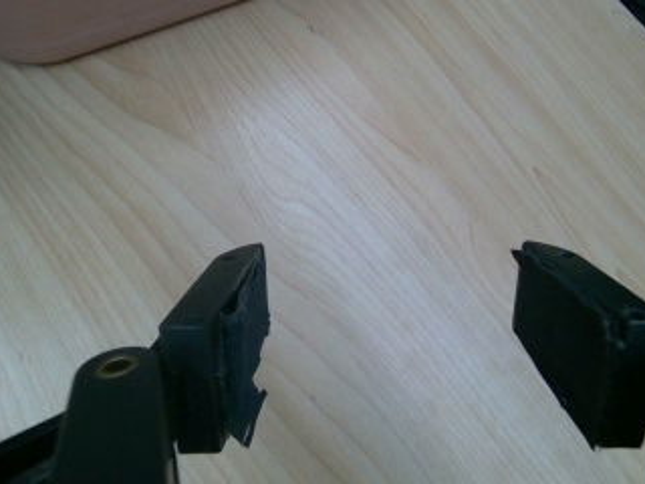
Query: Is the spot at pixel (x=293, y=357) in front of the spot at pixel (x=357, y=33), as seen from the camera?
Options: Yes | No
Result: Yes
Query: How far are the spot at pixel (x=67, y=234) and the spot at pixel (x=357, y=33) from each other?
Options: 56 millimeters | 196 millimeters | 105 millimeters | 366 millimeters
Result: 196 millimeters
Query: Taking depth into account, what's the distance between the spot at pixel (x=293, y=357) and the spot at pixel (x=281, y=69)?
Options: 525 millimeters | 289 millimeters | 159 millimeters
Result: 159 millimeters
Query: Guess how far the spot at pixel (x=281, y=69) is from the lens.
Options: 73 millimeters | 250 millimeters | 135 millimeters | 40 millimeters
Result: 250 millimeters
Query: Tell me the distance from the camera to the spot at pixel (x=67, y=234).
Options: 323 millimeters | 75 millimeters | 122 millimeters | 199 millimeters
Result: 199 millimeters
